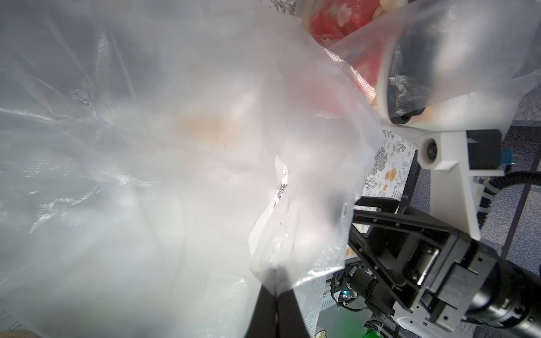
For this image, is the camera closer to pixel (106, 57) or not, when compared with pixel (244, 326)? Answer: Yes.
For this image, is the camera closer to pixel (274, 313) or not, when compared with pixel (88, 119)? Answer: Yes.
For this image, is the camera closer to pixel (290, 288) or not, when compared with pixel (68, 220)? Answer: Yes.
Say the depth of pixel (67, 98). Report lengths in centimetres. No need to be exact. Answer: About 17 centimetres.
